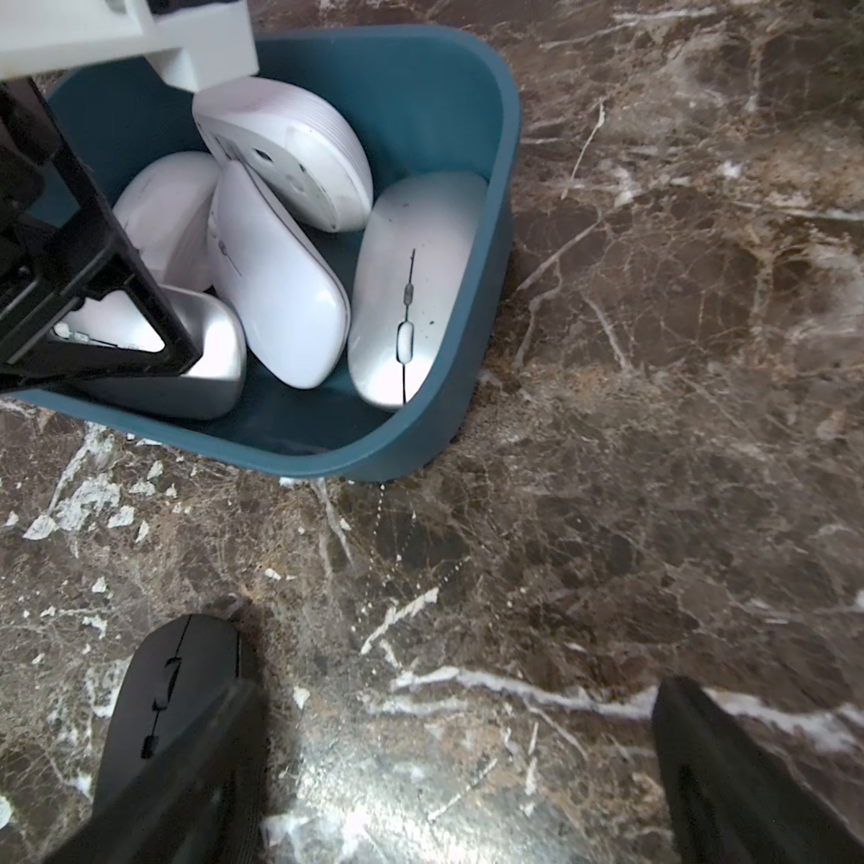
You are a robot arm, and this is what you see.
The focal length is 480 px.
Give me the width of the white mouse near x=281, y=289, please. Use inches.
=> 1.9
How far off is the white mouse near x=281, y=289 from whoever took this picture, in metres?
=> 0.211
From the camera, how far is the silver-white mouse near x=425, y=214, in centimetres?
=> 20.9
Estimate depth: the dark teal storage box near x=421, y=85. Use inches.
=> 7.8
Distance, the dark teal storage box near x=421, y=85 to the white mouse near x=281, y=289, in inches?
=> 3.8
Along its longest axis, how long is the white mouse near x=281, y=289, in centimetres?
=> 9.7
